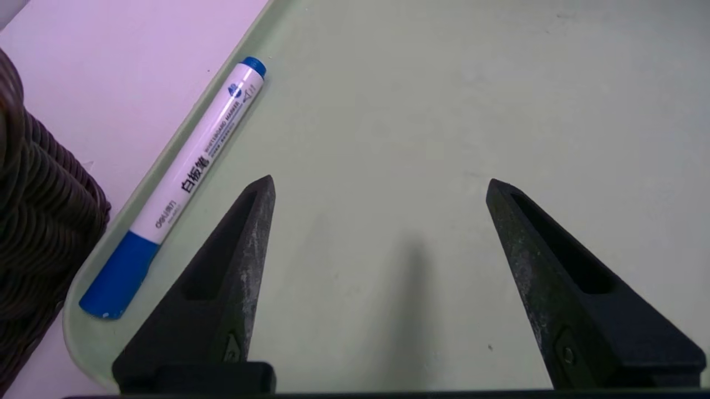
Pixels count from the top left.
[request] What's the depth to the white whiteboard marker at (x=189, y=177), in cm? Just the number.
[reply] 17.7
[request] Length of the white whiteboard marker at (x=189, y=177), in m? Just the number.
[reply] 0.149
